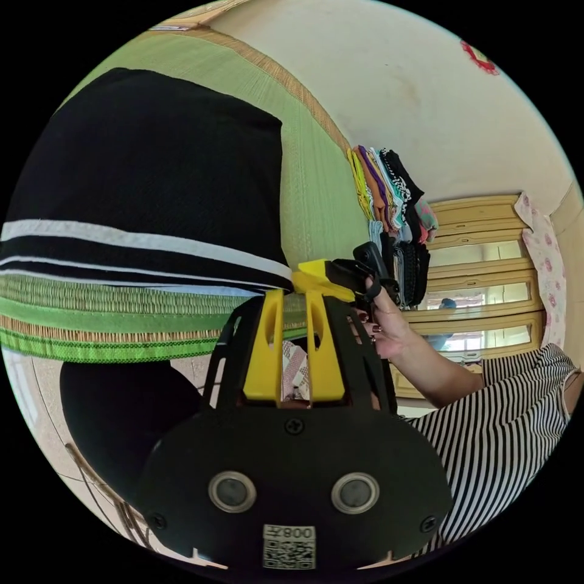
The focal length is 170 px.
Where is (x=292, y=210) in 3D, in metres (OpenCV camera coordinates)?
(-0.004, -0.174, 0.316)

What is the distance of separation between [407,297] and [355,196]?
2.554 feet

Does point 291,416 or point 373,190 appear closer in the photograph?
point 291,416

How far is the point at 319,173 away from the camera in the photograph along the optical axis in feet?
1.414

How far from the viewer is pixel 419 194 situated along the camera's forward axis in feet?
1.962

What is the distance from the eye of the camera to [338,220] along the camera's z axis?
0.488 m

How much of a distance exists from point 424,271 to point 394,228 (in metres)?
0.409

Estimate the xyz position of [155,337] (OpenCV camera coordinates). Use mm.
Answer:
(-133, 38, 129)

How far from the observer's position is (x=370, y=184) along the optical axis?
726 millimetres

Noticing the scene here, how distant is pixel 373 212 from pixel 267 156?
76.7cm

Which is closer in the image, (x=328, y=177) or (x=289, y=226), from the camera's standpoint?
(x=289, y=226)

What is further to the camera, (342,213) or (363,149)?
(363,149)

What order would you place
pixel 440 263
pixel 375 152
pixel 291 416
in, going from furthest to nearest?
pixel 440 263
pixel 375 152
pixel 291 416

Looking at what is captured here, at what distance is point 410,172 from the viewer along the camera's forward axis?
38.94 inches

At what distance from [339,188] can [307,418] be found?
2.223ft

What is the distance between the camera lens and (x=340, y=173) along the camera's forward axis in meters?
0.587

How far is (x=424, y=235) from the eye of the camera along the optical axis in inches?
41.43

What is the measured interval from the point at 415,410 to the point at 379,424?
204.9 cm

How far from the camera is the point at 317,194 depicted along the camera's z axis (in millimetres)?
402

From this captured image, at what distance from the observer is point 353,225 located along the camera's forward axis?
599 millimetres

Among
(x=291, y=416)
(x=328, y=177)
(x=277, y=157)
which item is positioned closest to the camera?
(x=291, y=416)

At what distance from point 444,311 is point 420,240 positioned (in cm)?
78.5

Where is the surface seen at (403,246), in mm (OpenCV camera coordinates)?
(846, -395, 1130)
